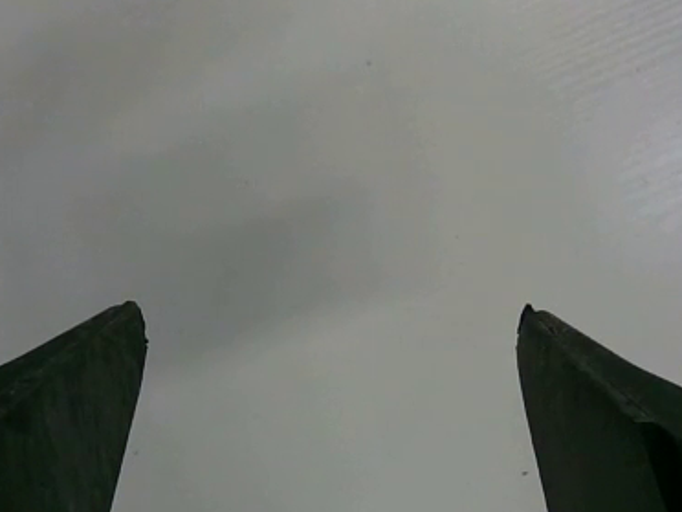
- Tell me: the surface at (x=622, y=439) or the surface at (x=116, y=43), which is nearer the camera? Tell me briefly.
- Looks like the surface at (x=622, y=439).
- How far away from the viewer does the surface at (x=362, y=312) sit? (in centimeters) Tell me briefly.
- About 30.0 centimeters.
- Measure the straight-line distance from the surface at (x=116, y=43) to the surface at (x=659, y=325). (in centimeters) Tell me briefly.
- Straight line: 24.1 centimeters.
